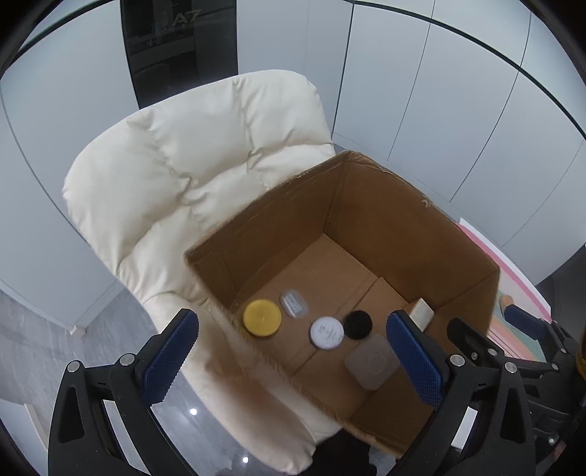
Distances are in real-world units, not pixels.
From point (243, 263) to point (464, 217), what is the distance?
1359mm

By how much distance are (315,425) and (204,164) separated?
1.572 ft

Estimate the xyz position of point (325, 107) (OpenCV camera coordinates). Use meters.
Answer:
(0.198, -0.833, 1.144)

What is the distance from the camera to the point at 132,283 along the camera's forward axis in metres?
0.269

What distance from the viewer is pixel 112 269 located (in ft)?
0.813

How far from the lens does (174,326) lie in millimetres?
87

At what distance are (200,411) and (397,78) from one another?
5.636 ft

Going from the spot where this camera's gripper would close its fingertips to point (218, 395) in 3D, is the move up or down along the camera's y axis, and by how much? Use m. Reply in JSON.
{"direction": "down", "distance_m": 0.138}

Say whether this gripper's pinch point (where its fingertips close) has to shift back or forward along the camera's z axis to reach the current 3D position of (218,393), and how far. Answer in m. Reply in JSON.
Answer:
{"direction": "forward", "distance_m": 0.084}

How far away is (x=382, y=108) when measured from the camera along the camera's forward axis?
102.5 centimetres

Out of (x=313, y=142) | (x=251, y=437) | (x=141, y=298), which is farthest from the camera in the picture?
(x=313, y=142)

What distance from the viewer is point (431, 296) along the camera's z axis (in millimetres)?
347

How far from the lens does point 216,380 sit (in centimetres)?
22.7

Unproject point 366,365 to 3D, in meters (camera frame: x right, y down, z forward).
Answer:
(0.124, 0.195, 0.322)

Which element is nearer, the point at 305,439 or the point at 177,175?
the point at 305,439

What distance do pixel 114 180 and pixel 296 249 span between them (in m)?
0.337

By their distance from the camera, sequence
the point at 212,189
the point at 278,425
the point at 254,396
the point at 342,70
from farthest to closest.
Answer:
1. the point at 342,70
2. the point at 212,189
3. the point at 254,396
4. the point at 278,425

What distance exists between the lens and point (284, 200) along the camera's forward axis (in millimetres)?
284

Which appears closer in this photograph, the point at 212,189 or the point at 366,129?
the point at 212,189

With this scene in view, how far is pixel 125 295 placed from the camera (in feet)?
2.580

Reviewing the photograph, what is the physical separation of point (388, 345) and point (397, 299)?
10.7cm

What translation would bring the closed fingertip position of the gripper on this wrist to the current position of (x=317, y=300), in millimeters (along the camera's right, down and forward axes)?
(48, 61, 274)

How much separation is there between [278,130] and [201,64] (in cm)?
45.8

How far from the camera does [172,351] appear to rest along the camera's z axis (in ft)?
0.256

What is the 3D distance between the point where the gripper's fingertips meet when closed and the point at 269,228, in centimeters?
18.7

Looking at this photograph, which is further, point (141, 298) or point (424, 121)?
point (424, 121)

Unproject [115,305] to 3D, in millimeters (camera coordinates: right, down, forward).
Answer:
(-788, 257, 752)
